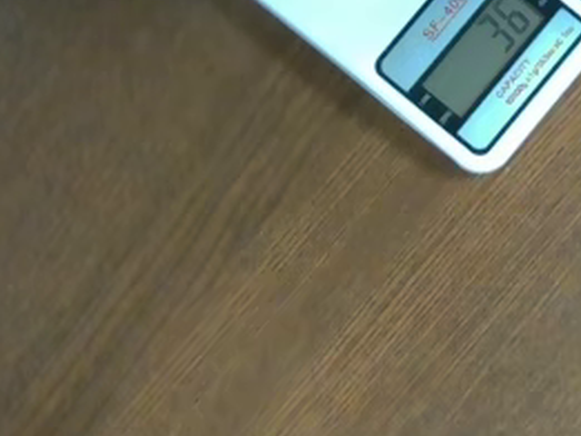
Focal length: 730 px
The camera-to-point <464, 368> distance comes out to 11.0 inches.
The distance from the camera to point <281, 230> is 12.2 inches.
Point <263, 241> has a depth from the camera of 12.3 inches.
